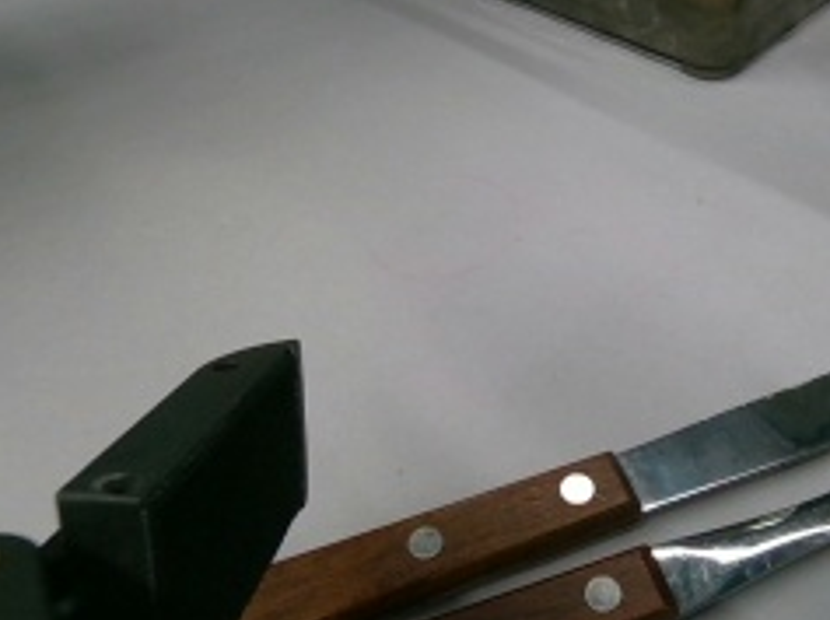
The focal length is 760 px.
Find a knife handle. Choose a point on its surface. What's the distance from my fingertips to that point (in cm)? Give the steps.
Where the fingertips would meet: at (574, 370), depth ~ 11.2 cm
Knife handle: at (330, 590), depth ~ 12.3 cm
Ahead = object depth - fingertip depth = 12.3 - 11.2 = 1.1 cm
Right of the fingertips ~ -3.8 cm
Down from the fingertips ~ 3.6 cm
Total distance = sqrt(ahead**2 + right**2 + down**2) = sqrt(1.1**2 + (-3.8)**2 + 3.6**2) = 5.3 cm
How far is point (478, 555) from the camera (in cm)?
12.5
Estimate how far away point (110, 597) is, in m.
0.063
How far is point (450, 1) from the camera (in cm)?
27.1
